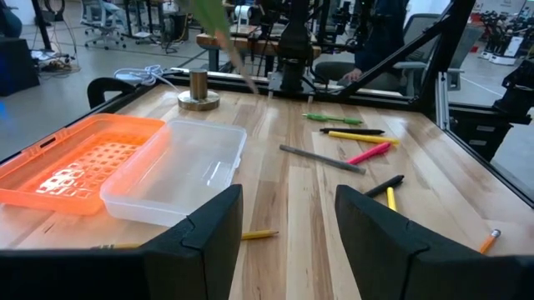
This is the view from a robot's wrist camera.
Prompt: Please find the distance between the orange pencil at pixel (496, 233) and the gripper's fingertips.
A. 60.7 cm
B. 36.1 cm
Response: B

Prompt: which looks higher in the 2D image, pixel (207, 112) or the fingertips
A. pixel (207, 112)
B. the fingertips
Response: A

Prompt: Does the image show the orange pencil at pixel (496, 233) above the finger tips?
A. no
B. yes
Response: A

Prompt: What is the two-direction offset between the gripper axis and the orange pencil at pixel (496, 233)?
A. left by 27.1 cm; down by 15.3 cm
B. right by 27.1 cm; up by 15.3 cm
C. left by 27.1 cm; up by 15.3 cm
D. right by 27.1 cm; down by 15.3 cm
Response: D

